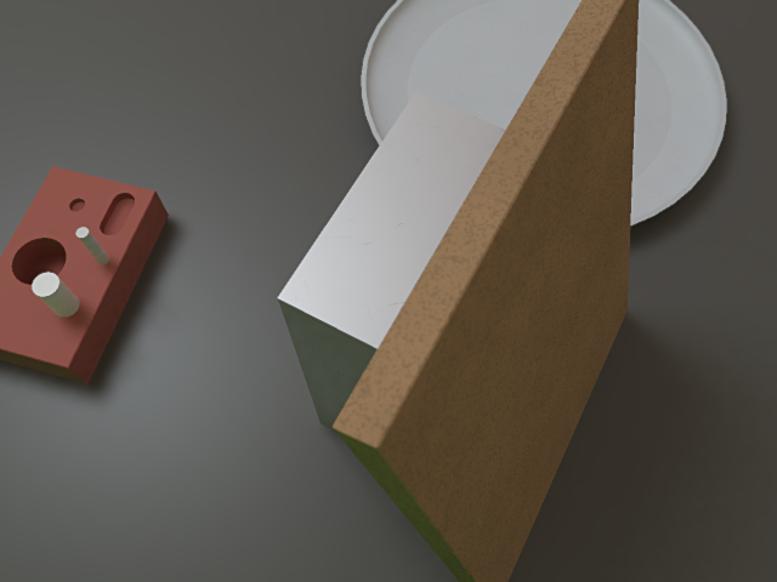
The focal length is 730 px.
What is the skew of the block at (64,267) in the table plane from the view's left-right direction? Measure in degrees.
About 74 degrees
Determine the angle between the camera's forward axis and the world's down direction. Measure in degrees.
About 25 degrees
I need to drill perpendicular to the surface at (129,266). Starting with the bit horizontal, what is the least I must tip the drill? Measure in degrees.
About 0 degrees
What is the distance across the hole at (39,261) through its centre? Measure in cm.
About 3 cm
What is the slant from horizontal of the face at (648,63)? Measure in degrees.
About 0 degrees
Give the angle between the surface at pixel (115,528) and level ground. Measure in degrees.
About 0 degrees
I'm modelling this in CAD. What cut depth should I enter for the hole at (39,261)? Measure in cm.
About 2 cm
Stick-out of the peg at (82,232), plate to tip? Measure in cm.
About 3 cm
